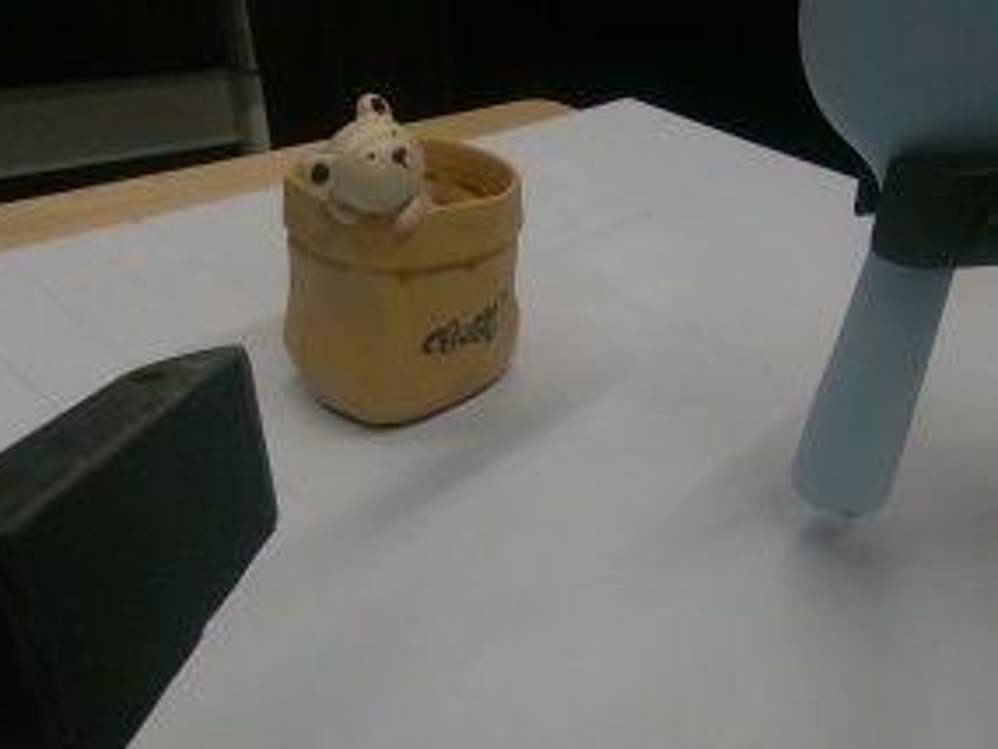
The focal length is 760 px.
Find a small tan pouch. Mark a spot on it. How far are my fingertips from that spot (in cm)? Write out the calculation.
Where the fingertips would meet: pixel (644, 387), depth ≈ 10.8 cm
Small tan pouch: pixel (400, 292), depth ≈ 23.7 cm
Forward = object depth - fingertip depth = 23.7 - 10.8 = 12.9 cm
Right of the fingertips ≈ -7.0 cm
Down from the fingertips ≈ -3.6 cm
Total distance = √(forward² + right² + down²) = √(12.9² + (-7.0)² + (-3.6)²) = 15.1 cm
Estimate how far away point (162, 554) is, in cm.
6.7
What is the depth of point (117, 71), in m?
1.466
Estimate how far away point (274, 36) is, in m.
1.886
